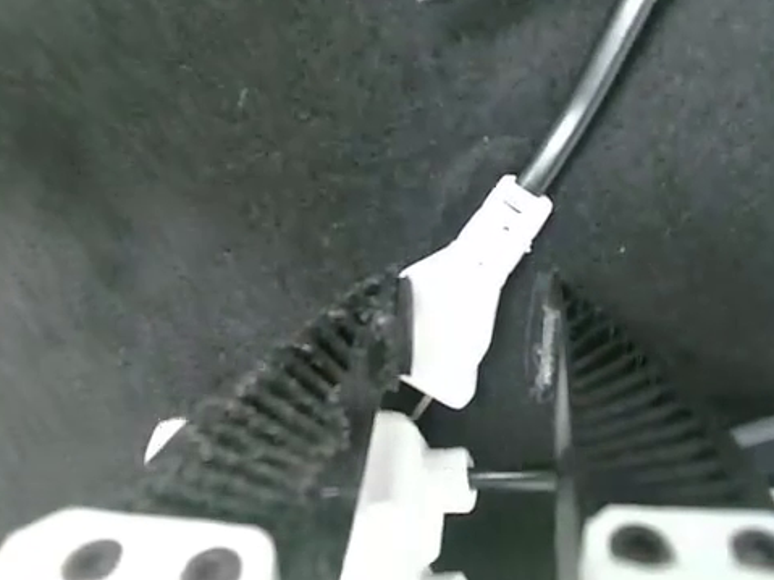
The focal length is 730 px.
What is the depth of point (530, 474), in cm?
14.1
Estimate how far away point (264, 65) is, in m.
0.112
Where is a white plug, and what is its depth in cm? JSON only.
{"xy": [454, 285], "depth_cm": 12.0}
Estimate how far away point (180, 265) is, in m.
0.128
